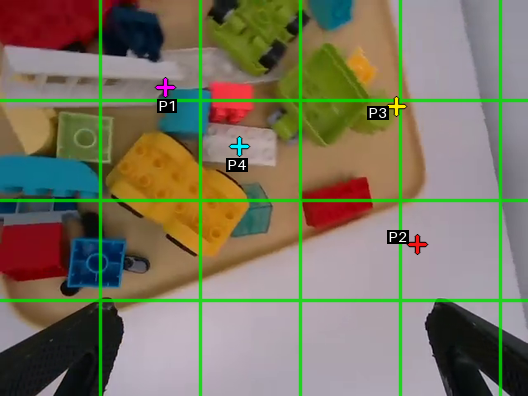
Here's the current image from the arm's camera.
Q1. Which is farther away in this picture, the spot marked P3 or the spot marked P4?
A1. Between the spot marked P3 and the spot marked P4, the more distant from the lens is the spot marked P3.

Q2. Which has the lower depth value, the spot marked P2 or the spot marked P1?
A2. Out of the spot marked P2 and the spot marked P1, closest to the camera is the spot marked P1.

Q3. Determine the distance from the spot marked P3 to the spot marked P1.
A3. As the crow flies, the spot marked P3 to the spot marked P1 is 23.7cm.

